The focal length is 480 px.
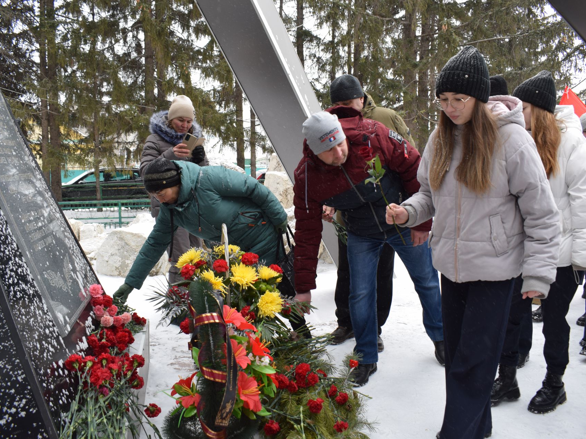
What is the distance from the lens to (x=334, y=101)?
3.47 meters

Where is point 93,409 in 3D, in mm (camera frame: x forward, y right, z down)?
(1746, -732, 696)

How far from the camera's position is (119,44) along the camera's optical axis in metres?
14.0

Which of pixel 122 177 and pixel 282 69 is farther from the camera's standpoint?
pixel 122 177

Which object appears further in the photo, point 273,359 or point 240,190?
point 240,190

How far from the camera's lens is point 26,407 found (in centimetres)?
153

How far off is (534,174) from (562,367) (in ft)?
4.27

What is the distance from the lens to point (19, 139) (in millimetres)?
2623

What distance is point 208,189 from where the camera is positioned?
118 inches

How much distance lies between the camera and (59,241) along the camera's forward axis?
248 cm

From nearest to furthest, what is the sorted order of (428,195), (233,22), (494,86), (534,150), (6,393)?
(6,393), (534,150), (428,195), (494,86), (233,22)

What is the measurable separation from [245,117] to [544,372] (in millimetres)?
12404

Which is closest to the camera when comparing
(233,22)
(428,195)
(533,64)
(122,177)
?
(428,195)

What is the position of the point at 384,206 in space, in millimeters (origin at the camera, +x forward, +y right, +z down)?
(2839, 546, -79)

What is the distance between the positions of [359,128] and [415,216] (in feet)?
2.46

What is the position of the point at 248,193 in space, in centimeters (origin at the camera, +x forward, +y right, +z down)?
(305, -28, -17)

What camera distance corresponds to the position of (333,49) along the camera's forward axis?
45.7 feet

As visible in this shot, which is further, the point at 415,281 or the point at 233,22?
the point at 233,22

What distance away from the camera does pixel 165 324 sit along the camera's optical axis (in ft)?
13.7

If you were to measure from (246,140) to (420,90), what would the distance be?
5359 mm

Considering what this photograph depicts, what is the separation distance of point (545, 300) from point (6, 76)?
48.6 feet

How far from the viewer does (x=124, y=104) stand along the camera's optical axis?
13.0m

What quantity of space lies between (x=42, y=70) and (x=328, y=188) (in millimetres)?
13290
